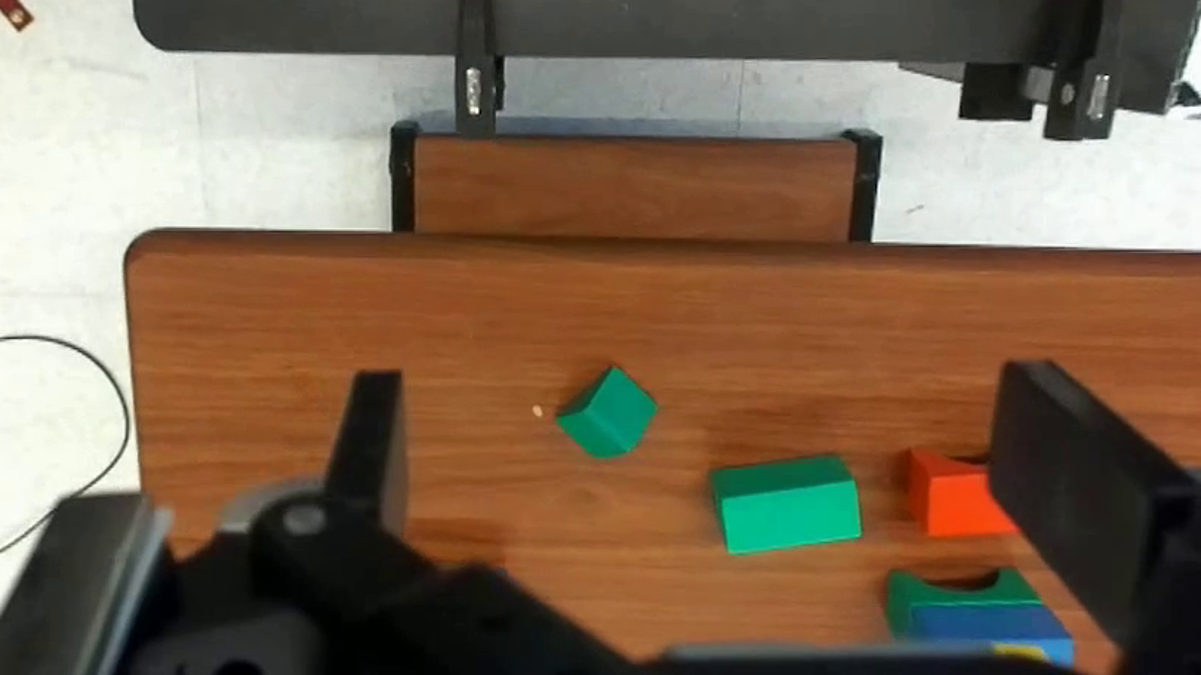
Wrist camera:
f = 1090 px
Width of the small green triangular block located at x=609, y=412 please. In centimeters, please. 3.8 cm.
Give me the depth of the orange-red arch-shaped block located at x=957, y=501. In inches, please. 19.2 in.
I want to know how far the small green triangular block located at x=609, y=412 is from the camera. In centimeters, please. 48.6 cm.
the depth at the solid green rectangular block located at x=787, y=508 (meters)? 0.496 m.
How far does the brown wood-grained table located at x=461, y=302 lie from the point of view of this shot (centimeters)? 49.2 cm.
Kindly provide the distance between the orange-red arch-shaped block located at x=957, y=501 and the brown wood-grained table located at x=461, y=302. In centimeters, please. 24.0 cm.
